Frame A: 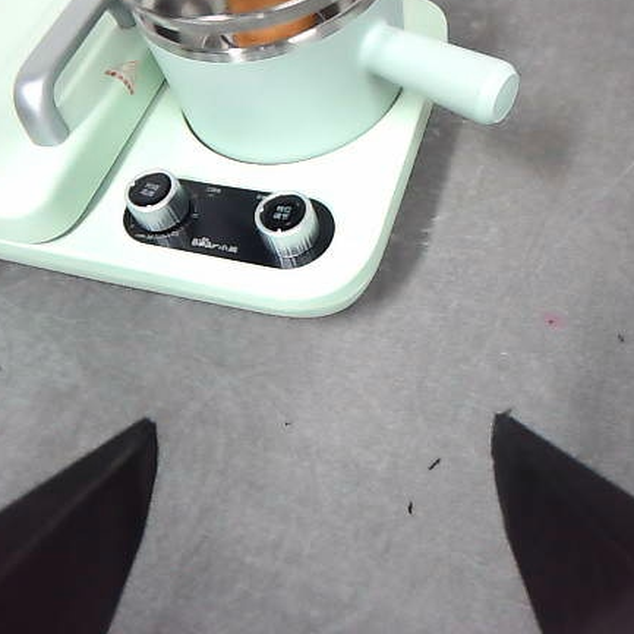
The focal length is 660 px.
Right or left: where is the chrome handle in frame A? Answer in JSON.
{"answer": "left"}

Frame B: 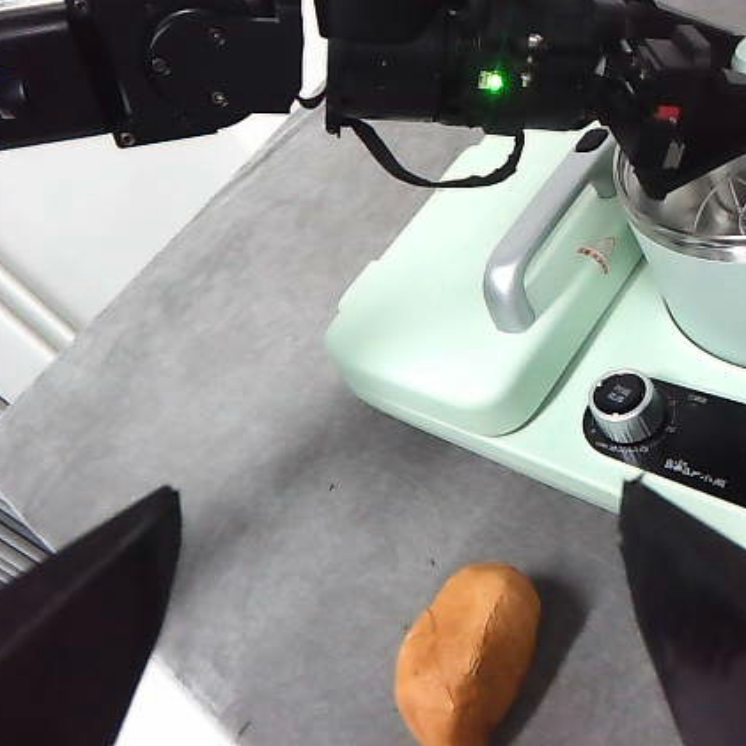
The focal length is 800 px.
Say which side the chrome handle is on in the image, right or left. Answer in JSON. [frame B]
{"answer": "right"}

